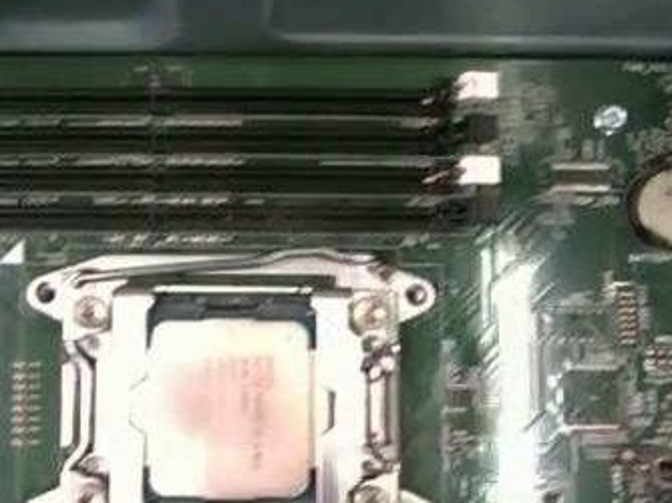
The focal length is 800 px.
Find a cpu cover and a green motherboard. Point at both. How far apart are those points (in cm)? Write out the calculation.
Cpu cover: pixel (95, 385), depth ≈ 19.8 cm
Green motherboard: pixel (626, 385), depth ≈ 20.3 cm
Offset in the image plane ≈ 13.5 cm
Depth offset = 20.3 - 19.8 = 0.5 cm
Straight-line distance = √(offset in the image plane² + depth offset²) = √(13.5² + 0.5²) = 13.5 cm
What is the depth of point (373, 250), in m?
0.204
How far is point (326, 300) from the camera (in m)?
0.198
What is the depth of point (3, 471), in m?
0.200
